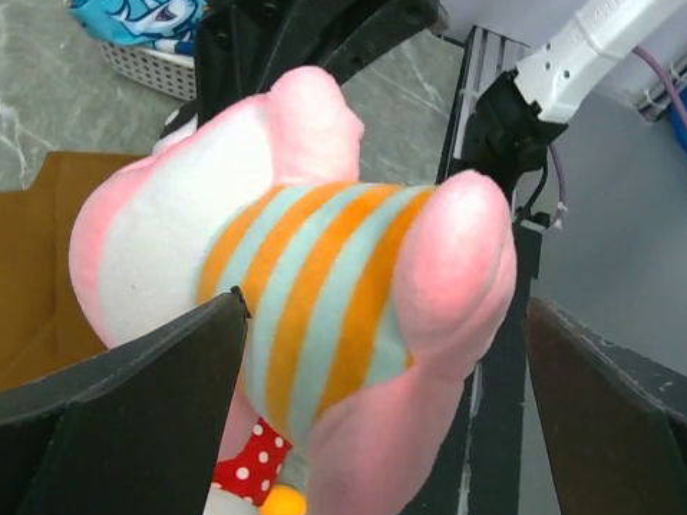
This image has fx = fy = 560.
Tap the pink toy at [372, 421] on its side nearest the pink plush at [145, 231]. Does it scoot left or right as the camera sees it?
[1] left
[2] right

[2] right

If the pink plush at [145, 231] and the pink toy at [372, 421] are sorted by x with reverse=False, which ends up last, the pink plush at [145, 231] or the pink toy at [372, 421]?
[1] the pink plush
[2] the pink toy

[2] the pink toy

